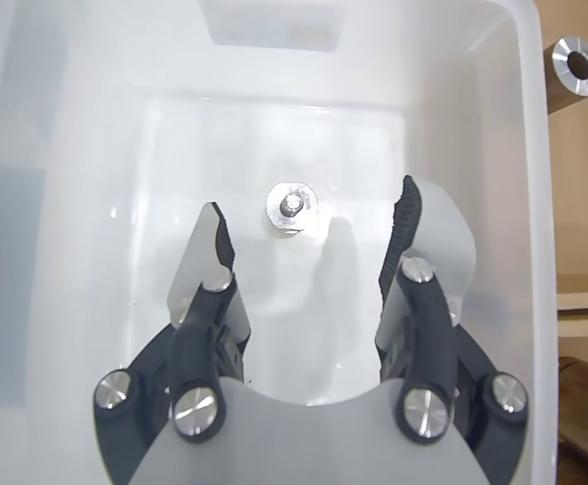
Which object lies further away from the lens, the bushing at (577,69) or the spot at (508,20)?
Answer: bushing at (577,69)
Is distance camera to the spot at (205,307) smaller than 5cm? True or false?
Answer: false
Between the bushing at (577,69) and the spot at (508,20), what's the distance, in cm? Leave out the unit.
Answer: 9.8
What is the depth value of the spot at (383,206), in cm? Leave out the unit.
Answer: 19.4
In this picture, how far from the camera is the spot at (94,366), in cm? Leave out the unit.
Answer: 19.2
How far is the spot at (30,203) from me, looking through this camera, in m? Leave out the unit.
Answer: 0.134
